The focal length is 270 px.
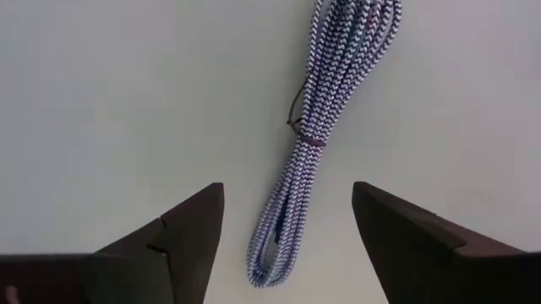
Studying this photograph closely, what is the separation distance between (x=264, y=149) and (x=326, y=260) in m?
0.079

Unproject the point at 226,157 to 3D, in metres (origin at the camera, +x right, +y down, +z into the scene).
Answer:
(-0.024, 0.004, 0.154)

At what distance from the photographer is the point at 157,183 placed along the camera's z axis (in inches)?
6.29

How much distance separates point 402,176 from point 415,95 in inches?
1.78

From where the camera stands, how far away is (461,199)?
153 millimetres

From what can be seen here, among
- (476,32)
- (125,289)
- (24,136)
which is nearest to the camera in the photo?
(125,289)

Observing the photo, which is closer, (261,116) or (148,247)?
(148,247)

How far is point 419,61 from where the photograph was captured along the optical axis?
13.8 cm

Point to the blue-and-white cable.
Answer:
[325, 127]

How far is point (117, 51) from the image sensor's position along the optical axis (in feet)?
0.475

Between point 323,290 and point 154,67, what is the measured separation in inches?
6.54

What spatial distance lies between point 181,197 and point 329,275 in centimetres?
10.3

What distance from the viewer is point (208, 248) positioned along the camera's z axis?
8.4 centimetres

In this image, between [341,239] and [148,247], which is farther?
[341,239]

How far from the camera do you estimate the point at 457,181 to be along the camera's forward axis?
15.1 cm

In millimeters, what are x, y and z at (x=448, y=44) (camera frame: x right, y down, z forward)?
(92, -54, 136)

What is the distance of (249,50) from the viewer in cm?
14.1

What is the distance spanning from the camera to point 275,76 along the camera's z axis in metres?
0.144
